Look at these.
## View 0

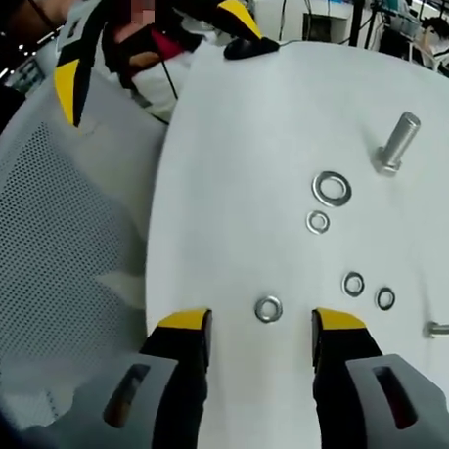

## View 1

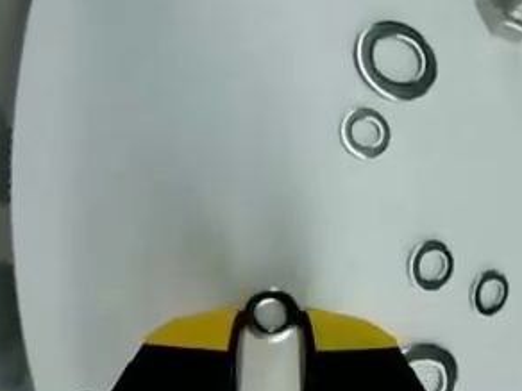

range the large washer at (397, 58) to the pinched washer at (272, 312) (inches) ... 4.2
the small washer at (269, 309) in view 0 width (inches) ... 0.7
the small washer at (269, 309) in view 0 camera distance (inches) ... 5.2
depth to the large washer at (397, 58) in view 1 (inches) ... 5.5
